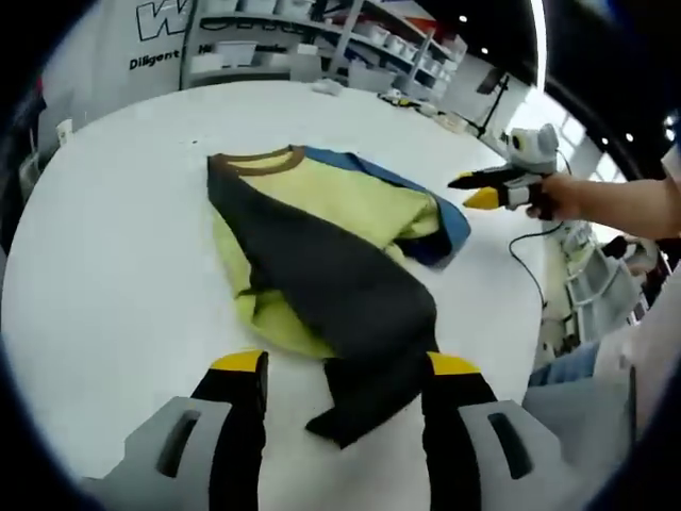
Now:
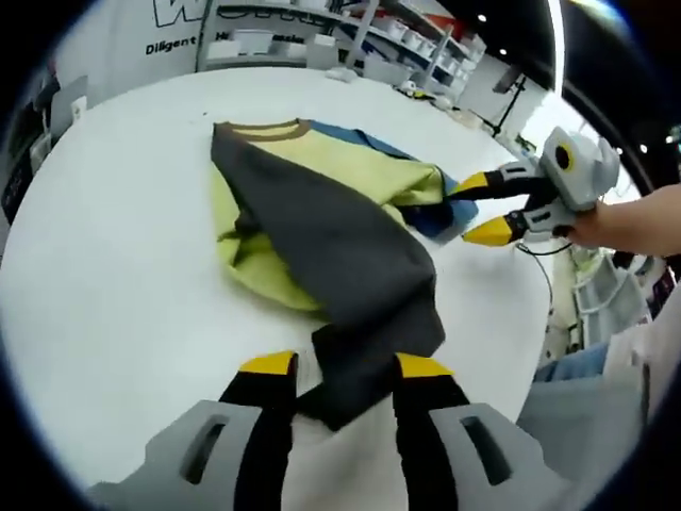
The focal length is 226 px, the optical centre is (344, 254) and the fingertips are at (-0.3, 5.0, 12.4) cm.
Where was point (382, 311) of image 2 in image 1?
[387, 348]
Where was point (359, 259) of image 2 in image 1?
[364, 300]
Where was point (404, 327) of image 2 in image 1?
[407, 361]
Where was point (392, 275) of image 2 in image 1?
[396, 313]
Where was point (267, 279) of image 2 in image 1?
[285, 332]
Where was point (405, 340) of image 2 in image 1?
[408, 372]
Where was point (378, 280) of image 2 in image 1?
[383, 318]
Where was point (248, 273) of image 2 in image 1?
[268, 328]
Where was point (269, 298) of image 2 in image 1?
[291, 350]
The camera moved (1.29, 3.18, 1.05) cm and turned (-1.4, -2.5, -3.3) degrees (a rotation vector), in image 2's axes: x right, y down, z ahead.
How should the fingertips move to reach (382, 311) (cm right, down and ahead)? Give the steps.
Same point in image 1: (387, 348)
Lens distortion: too large to triangulate
Depth ≈ 13.7 cm
Right of the camera = (x - centre x) * depth / focal length = (382 - 344) * 13.7 / 226 = 2.3 cm
Down from the camera = (y - centre y) * depth / focal length = (311 - 254) * 13.7 / 226 = 3.5 cm
From the fingertips = (right, down, depth) - fingertips = (2.3, 3.5, 13.7) - (-0.3, 5.0, 12.4) = (2.6, -1.5, 1.3) cm
Between the fingers? maybe
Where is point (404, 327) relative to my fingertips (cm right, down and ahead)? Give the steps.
Same point in image 1: (407, 361)
Lens distortion: too large to triangulate
Depth ≈ 15.0 cm
Right of the camera ≈ 4.2 cm
Down from the camera ≈ 5.1 cm
From the fingertips = (right, down, depth) - fingertips = (4.2, 5.1, 15.0) - (-0.3, 5.0, 12.4) = (4.5, 0.1, 2.6) cm
Between the fingers? no
